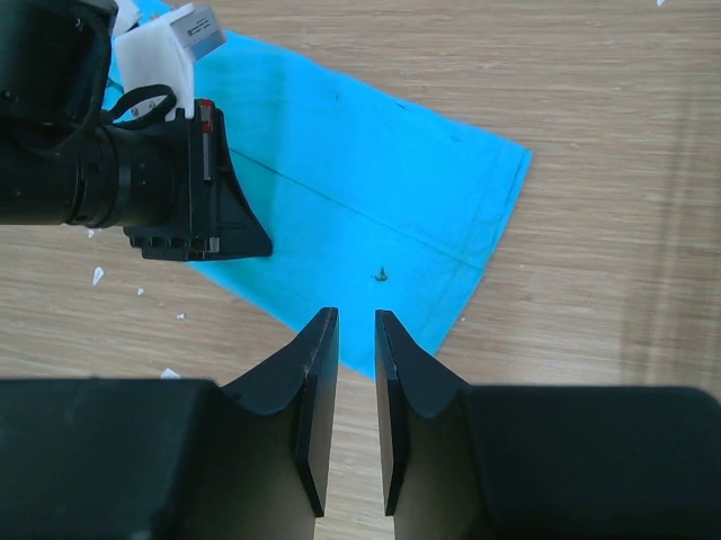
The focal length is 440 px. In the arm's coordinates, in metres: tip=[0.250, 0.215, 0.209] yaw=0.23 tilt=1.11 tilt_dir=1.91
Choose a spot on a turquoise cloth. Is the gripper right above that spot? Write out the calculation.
Turquoise cloth: pixel (381, 197)
Where the gripper would land: (412, 349)
Gap right in the picture: about -0.023 m
Gap up in the picture: about 0.121 m
Picture right, in the arm's axes = (cos(yaw), sin(yaw)) = (cos(0.23), sin(0.23)) = (0.974, 0.228)
Picture up, in the arm's axes = (-sin(yaw), cos(yaw)) = (-0.228, 0.974)
Move = gap right * picture right + gap up * picture up = -0.023 * (0.974, 0.228) + 0.121 * (-0.228, 0.974) = (-0.050, 0.113) m
Target = tip + move = (0.250, 0.215) + (-0.050, 0.113) = (0.200, 0.328) m
Distance to move = sqrt((-0.050)^2 + 0.113^2) = 0.124 m
Lined up (within 0.02 m)? 0.124 >= 0.02, so no
